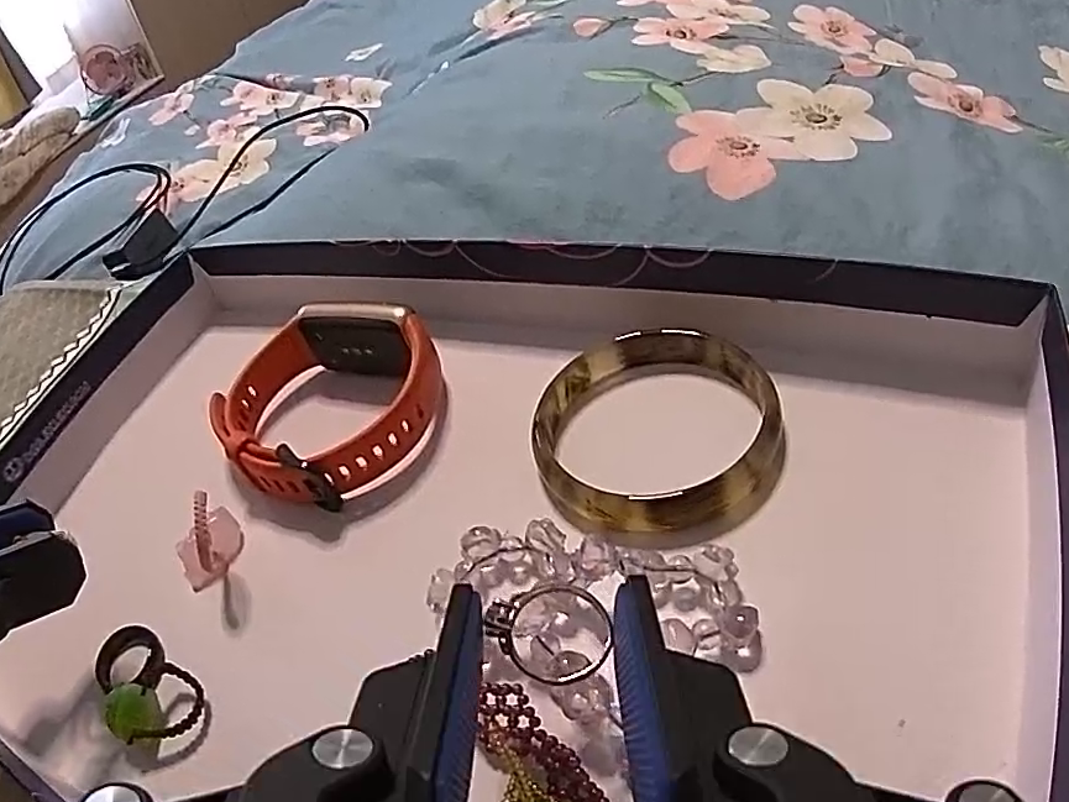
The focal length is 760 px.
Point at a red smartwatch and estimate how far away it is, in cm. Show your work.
Position in the image: (384, 342)
Endpoints: (250, 483), (420, 318)
Apparent size = sqrt((420 - 250)^2 + (483 - 318)^2) = 237 px
True size: about 6.6 cm
Distance = focal length * true size / apparent size = 760 * 6.6 / 237 = 21.2 cm
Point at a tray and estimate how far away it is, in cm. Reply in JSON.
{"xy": [920, 555], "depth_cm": 14.9}
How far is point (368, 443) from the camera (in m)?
0.192
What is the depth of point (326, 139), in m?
0.714
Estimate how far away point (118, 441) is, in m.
0.248
